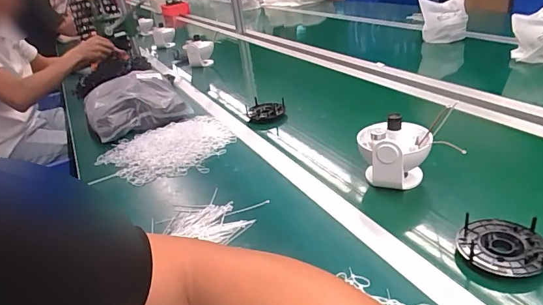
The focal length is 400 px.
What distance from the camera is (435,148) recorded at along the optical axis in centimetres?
71.8

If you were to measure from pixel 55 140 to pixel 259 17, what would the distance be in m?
1.597

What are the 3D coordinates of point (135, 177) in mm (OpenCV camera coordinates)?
(-274, 50, 807)

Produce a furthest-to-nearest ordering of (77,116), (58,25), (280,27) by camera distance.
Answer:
(280,27) → (58,25) → (77,116)

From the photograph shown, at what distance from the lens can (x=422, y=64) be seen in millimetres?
1451

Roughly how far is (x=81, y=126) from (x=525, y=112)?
1.186 m

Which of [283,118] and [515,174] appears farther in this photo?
[283,118]

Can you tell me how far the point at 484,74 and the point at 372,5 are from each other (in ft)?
3.454

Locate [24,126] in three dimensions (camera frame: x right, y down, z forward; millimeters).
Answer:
(-826, -86, 1346)

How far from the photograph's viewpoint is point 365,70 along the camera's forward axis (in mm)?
1178

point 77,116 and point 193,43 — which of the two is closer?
point 77,116

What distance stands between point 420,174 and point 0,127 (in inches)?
51.85

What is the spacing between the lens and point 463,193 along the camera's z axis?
71.2cm

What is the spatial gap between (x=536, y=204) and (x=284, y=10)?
2.017 meters

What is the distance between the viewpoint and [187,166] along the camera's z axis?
81.1 cm

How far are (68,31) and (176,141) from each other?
1.728m

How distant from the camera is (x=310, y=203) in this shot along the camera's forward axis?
0.643m

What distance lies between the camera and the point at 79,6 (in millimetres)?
1620

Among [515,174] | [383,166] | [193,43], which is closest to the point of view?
[383,166]

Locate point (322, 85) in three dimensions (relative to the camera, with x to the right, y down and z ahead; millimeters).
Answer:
(179, -236, 1412)

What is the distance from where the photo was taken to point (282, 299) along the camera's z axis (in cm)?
29.3

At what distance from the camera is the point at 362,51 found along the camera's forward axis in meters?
2.264

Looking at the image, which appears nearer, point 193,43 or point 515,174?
point 515,174
